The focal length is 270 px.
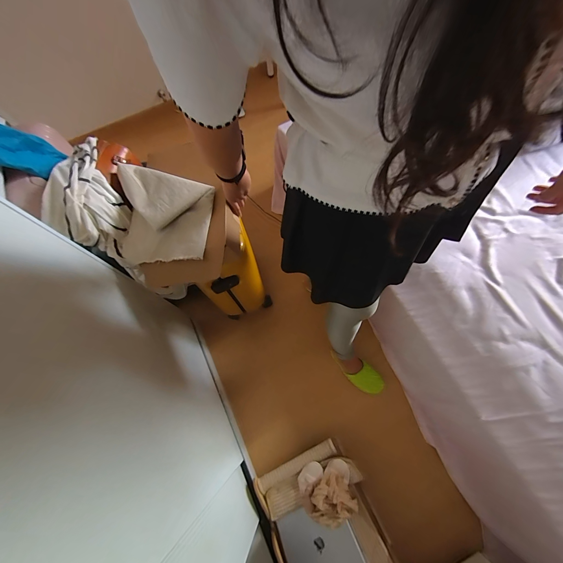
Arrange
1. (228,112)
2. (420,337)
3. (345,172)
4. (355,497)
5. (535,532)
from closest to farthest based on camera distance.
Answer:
(228,112)
(345,172)
(535,532)
(355,497)
(420,337)

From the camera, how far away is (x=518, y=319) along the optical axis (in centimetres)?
76.9

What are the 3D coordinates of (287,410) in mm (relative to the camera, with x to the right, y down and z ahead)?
(28, 552, 1167)

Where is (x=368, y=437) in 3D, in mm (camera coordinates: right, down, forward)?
(336, 604, 1054)

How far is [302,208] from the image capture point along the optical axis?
47.5 cm

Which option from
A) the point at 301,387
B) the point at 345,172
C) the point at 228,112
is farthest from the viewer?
the point at 301,387

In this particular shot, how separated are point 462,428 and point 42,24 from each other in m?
1.84

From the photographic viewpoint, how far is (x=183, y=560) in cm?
50.6

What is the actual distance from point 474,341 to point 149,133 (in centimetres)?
183.8

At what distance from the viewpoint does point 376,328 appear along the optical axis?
47.11 inches

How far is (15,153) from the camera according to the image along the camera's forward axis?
72.9 cm

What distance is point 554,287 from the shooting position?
0.79m

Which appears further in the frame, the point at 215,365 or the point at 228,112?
the point at 215,365

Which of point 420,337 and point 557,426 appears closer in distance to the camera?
point 557,426

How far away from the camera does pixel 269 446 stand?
1.09 metres

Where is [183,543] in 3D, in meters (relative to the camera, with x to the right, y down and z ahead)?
(-0.190, 0.506, 0.527)

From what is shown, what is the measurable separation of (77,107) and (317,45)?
129.0 centimetres

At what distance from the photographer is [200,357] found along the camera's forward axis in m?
1.11

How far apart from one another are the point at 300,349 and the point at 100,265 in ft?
2.94

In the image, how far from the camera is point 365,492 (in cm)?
91.8

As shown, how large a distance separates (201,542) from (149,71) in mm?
2062

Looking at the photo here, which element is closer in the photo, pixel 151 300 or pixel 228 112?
pixel 228 112

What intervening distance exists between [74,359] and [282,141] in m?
1.11
